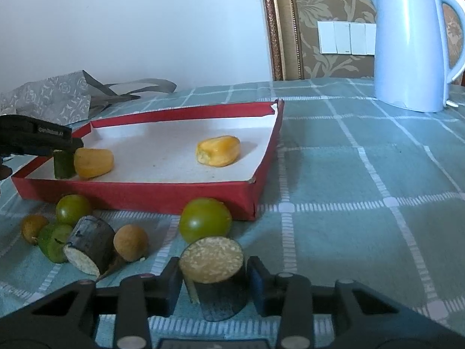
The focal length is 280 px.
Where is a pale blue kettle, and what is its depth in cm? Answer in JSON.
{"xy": [414, 73], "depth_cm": 34.7}
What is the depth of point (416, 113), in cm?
35.7
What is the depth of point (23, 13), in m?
0.691
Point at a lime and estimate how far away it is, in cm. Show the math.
Location: (206, 217)
Opposite edges: (179, 224), (229, 213)
Size in pixels = √((229 - 179)² + (224 - 213)²) = 51 px
Physical size ≈ 3.5 cm
Distance from the camera = focal length × physical size / size in pixels = 280 × 3.5 / 51 = 19.2 cm
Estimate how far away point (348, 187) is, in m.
0.229
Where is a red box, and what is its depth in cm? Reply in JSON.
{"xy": [158, 175], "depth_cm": 29.8}
